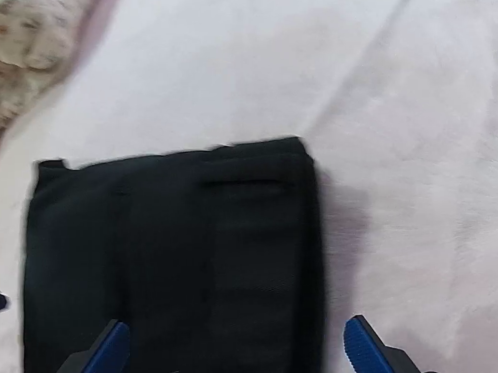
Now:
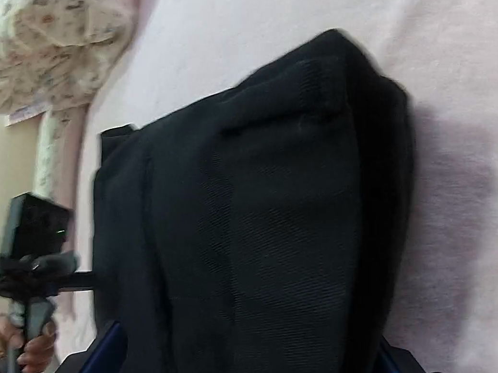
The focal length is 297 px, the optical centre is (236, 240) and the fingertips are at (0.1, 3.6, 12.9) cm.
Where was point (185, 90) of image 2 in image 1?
[126, 138]
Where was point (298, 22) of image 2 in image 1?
[240, 99]
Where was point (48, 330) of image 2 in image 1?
out of view
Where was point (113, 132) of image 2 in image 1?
[50, 167]
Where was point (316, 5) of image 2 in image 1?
[257, 88]
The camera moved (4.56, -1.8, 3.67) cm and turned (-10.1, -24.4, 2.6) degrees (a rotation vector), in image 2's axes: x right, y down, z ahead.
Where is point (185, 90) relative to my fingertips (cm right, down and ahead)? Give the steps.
Same point in image 1: (126, 138)
Lens distortion: too large to triangulate
Depth ≈ 24.5 cm
Right of the camera ≈ -4.6 cm
Down from the camera ≈ -13.8 cm
Offset = (right, down, depth) - fingertips = (-4.6, -13.8, 24.5) - (0.1, 3.6, 12.9) = (-4.7, -17.4, 11.6) cm
Between the fingers? no
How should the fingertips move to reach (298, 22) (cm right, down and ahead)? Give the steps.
Same point in image 1: (240, 99)
Lens distortion: too large to triangulate
Depth ≈ 14.0 cm
Right of the camera ≈ 3.8 cm
Down from the camera ≈ -13.1 cm
Offset = (right, down, depth) - fingertips = (3.8, -13.1, 14.0) - (0.1, 3.6, 12.9) = (3.7, -16.7, 1.1) cm
Between the fingers? no
